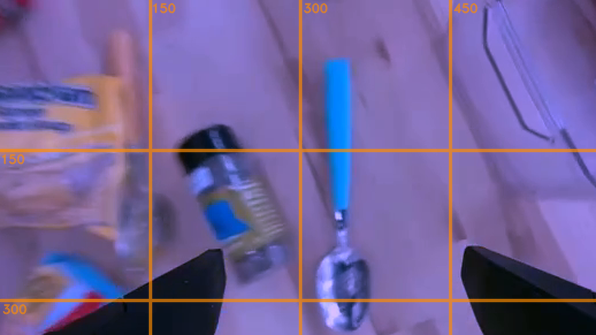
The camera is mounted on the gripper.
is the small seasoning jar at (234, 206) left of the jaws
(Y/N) Y
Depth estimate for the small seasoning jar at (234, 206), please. 240 millimeters
